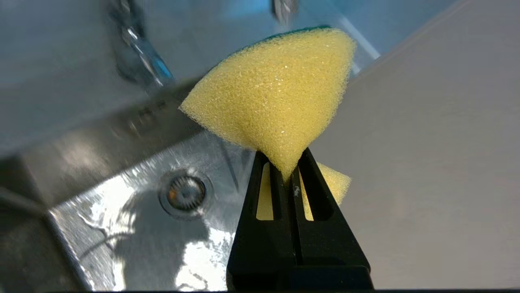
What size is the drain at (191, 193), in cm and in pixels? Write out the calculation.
True span ≈ 10.6 cm
Opposite edges: (159, 193), (212, 193)
Apparent span = 212 - 159 = 53 px
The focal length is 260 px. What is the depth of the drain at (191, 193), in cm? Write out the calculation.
Depth = focal length * true span / apparent span = 260 * 10.6 / 53 = 52.0 cm
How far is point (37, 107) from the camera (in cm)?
34.4
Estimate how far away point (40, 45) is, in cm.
33.8
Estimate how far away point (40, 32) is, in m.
0.33
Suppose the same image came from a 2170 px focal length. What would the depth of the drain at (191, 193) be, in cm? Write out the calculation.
Depth = focal length * true span / apparent span = 2170 * 10.6 / 53 = 434.0 cm
